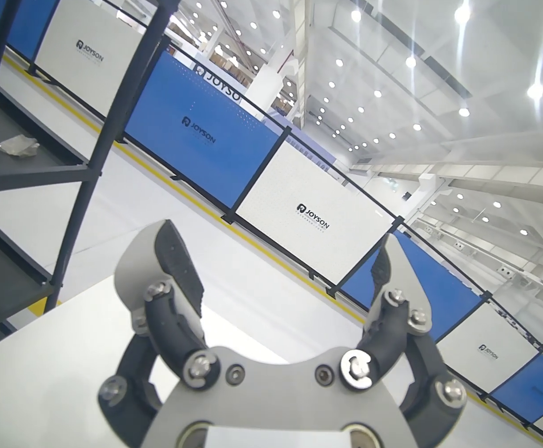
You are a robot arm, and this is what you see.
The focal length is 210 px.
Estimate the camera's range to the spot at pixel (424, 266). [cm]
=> around 220.5 cm
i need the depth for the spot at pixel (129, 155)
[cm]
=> around 220.2 cm
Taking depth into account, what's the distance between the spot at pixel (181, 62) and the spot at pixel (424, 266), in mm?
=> around 3294 mm
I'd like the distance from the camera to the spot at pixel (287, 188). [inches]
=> around 88.3 in
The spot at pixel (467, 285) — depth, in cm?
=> around 218.2 cm
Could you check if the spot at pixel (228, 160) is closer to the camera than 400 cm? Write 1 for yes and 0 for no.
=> 1
